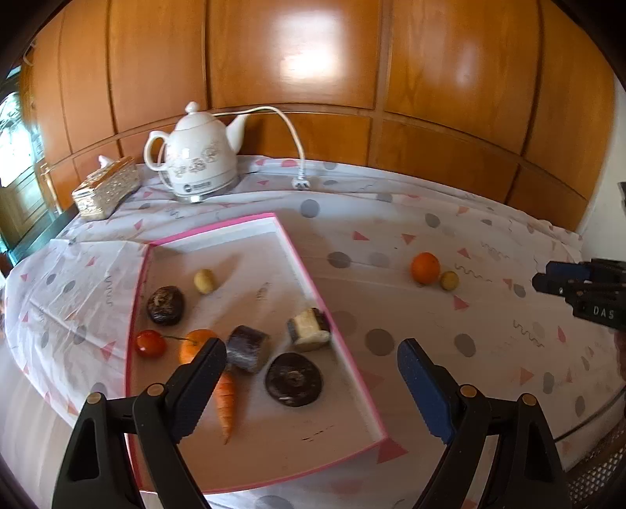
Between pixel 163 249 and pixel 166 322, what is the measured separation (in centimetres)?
12.8

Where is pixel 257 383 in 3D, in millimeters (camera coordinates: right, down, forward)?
(-45, 93, 183)

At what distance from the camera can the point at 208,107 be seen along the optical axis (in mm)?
436

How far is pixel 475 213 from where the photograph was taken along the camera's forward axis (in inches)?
15.01

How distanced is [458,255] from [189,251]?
15.92 inches

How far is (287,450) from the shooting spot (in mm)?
144

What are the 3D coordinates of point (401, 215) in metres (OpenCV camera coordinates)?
(0.154, -0.097, 0.385)

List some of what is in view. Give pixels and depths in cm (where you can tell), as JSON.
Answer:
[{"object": "pink-rimmed tray", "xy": [301, 266], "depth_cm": 24.6}, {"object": "white teapot-shaped kettle", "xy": [195, 161], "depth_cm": 36.7}, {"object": "carrot", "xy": [227, 399], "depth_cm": 15.7}, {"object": "small yellow fruit", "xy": [448, 280], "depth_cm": 26.7}, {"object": "gold tissue box", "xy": [105, 188]}, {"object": "red tomato", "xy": [150, 344], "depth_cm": 17.8}]

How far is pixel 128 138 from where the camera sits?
1.609 ft

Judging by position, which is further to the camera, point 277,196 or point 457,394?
point 277,196

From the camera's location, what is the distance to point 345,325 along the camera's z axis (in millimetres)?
232

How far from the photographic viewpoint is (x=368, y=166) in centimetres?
49.5

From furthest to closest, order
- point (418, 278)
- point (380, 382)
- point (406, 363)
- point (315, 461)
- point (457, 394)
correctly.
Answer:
1. point (418, 278)
2. point (380, 382)
3. point (315, 461)
4. point (406, 363)
5. point (457, 394)

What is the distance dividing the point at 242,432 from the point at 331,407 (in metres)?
0.07

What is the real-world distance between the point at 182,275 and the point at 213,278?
0.197ft

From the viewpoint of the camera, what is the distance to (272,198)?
0.37m

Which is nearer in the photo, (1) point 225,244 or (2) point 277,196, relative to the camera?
(1) point 225,244

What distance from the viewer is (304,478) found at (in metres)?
0.13
